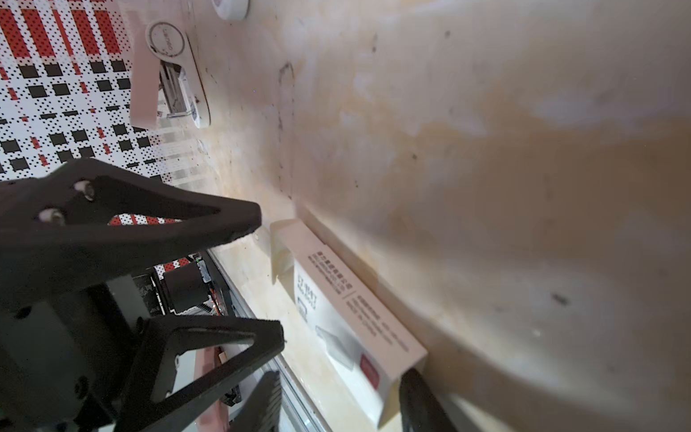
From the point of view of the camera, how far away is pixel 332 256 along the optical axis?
116 millimetres

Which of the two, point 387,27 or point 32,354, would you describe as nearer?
point 387,27

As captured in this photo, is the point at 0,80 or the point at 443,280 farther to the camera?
the point at 0,80

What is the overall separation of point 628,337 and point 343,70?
80mm

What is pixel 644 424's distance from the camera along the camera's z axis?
0.162 feet

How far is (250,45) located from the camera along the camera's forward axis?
0.424ft

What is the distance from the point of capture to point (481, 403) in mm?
76

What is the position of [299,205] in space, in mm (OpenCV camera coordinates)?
(-21, -4, 134)

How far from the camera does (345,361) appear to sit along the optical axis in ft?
0.330

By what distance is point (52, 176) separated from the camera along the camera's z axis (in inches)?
4.20

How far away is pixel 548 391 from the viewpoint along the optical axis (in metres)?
0.061

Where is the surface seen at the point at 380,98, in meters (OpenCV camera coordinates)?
(0.009, -0.027, 0.076)

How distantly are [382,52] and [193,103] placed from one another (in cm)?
19.2

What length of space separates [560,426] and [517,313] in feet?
0.074

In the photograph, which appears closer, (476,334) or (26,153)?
(476,334)

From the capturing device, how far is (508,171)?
0.055 metres

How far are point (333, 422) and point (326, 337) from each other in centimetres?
11.3

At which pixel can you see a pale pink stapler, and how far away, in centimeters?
[175,84], 21.0 centimeters
